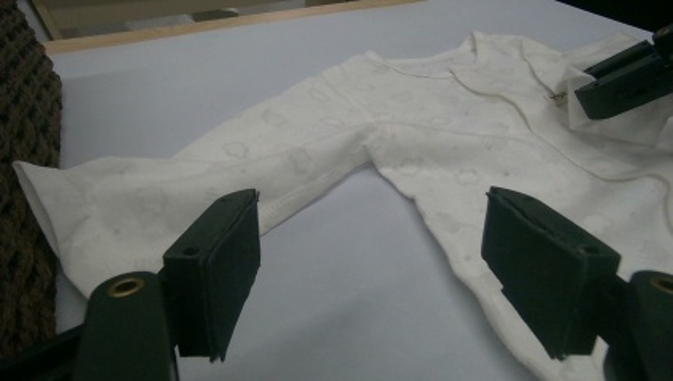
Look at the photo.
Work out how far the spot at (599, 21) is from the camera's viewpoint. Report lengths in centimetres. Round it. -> 42cm
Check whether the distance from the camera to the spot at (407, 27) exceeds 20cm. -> yes
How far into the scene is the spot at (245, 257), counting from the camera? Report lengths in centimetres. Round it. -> 9cm
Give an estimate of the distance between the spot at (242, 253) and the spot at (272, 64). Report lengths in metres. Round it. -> 0.25m
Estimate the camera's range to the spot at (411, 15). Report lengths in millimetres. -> 407mm
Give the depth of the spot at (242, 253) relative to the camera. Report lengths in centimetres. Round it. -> 8cm
